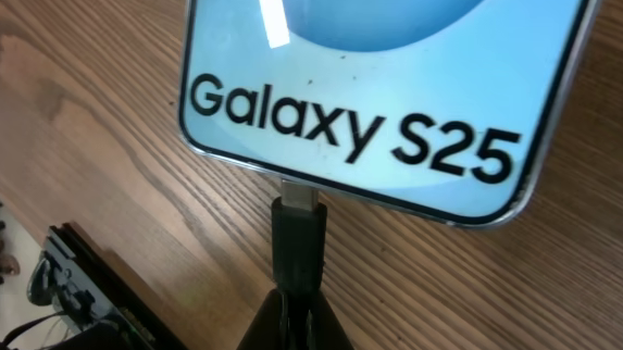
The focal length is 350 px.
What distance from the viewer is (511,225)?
20.5 cm

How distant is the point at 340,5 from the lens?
0.063m

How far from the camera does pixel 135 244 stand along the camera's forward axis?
1.074 feet

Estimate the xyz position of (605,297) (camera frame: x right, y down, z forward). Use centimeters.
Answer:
(15.5, 6.5, 19.2)

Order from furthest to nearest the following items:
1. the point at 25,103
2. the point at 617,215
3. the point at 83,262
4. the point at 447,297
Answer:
the point at 25,103 > the point at 83,262 > the point at 447,297 > the point at 617,215

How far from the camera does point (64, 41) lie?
0.339m

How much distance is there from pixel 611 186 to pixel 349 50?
19.4cm

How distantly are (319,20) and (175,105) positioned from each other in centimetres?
25.7

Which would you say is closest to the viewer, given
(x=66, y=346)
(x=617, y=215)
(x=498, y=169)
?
(x=498, y=169)

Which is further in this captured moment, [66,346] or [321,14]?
[66,346]

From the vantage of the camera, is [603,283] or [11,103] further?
[11,103]

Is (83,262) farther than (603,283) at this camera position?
Yes

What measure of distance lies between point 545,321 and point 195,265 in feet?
0.828

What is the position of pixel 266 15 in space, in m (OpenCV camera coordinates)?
(-0.009, -0.031, 0.068)

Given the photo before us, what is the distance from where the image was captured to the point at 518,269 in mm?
206

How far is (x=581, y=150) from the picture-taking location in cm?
18.9

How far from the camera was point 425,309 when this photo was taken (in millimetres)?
228

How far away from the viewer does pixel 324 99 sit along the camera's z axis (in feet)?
0.216

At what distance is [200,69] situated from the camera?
7.4 cm

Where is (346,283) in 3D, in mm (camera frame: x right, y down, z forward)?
(24, 76, 247)

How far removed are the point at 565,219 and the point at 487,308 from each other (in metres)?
0.067

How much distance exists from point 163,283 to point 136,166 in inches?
4.33

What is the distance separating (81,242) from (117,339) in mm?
117
